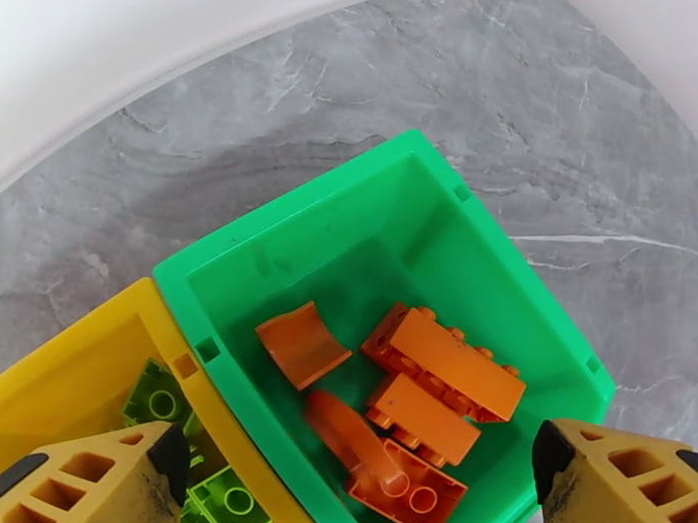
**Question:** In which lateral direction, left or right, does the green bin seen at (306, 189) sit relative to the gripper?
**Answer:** Left

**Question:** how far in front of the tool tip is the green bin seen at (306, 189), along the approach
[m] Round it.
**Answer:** ~0.09 m

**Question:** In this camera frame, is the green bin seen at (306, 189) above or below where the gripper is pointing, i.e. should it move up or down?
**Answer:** Up

